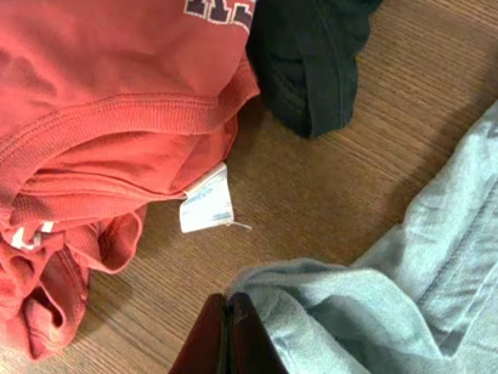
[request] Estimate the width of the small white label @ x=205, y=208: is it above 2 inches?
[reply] no
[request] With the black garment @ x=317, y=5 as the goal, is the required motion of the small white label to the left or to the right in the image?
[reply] right
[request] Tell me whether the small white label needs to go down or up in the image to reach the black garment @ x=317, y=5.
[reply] up
